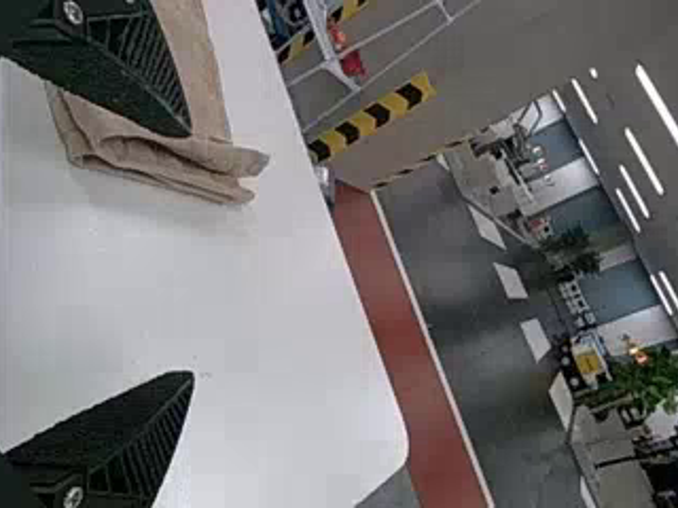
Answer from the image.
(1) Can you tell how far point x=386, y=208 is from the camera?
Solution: 3.46 meters
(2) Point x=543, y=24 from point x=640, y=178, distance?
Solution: 7.74 meters
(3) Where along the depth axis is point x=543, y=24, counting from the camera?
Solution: 2.01 meters
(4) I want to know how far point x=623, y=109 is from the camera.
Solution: 7.03 meters
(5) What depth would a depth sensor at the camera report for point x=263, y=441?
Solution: 0.35 meters
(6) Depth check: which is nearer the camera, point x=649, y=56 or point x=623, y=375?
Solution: point x=649, y=56
